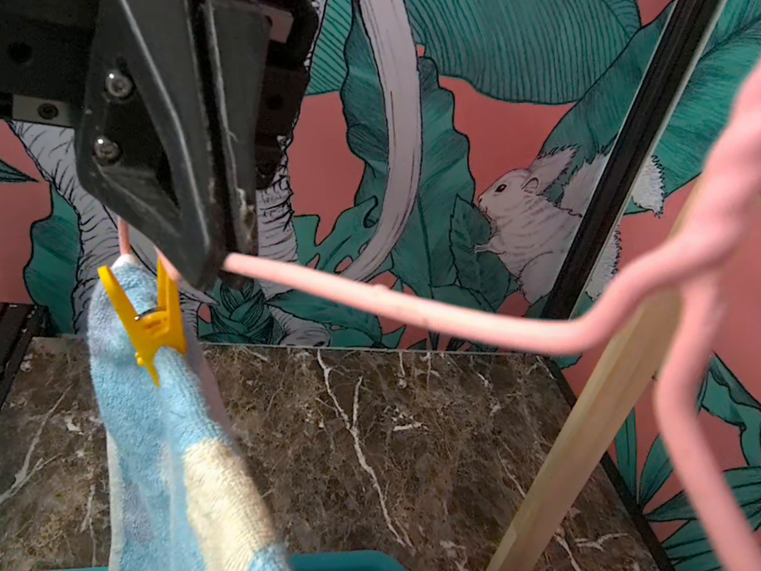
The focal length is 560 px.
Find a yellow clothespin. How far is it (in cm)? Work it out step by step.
Position in the image: (154, 331)
Edge pixels: (125, 329), (180, 304)
Span in the image = √((180 − 125)² + (329 − 304)²) = 60 px
Actual span ≈ 2.2 cm
Depth = focal length × actual span ÷ span in the image = 560 × 2.2 ÷ 60 = 20.5 cm
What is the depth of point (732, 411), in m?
0.571
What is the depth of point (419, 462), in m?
0.650
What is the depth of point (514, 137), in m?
0.691
